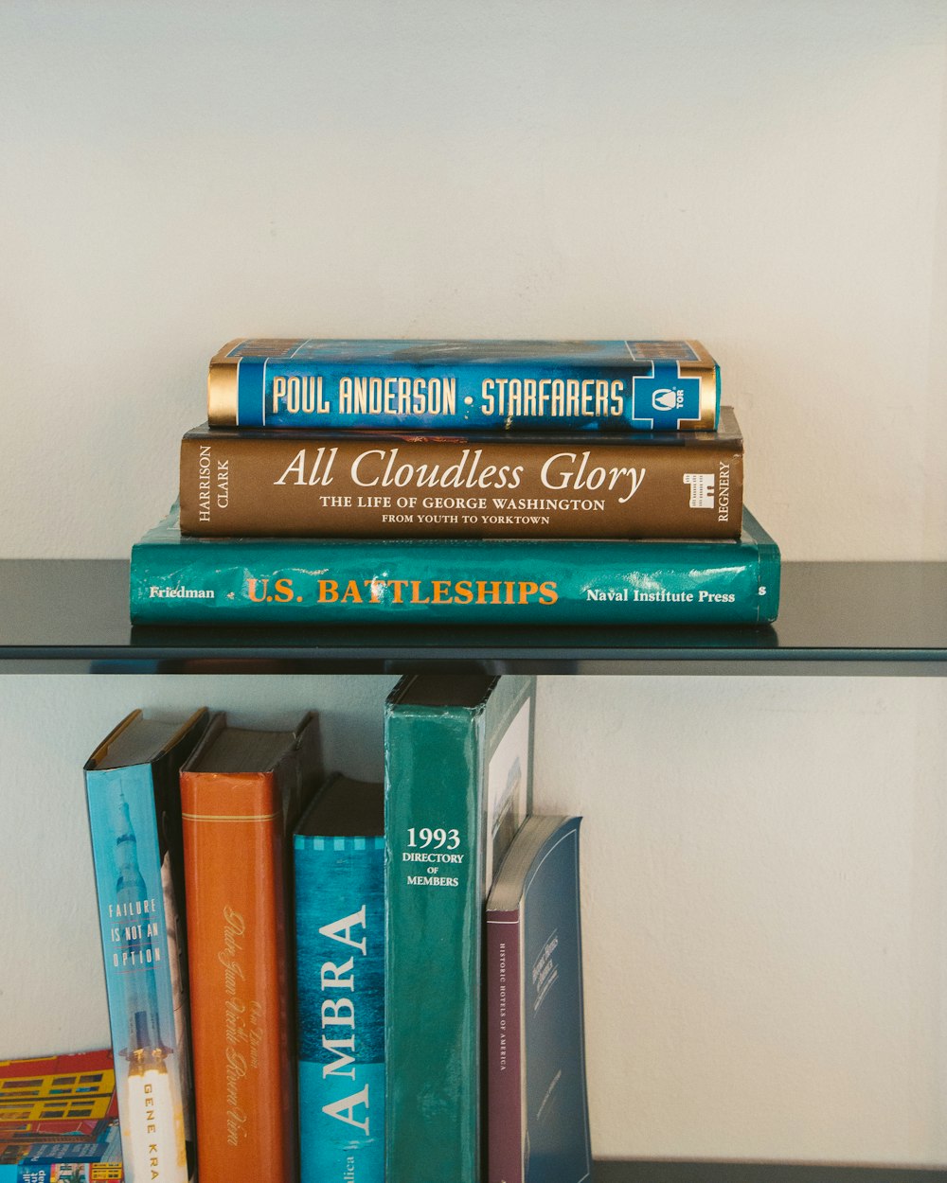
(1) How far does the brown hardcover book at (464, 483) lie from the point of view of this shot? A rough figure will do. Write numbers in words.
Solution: twenty-nine inches
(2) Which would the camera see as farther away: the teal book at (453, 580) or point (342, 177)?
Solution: point (342, 177)
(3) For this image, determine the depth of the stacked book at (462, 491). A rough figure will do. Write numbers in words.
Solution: twenty-nine inches
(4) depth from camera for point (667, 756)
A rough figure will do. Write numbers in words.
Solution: thirty-seven inches
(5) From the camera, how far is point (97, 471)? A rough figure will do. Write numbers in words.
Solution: thirty-five inches
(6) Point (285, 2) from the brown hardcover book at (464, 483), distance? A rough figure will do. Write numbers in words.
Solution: eleven inches
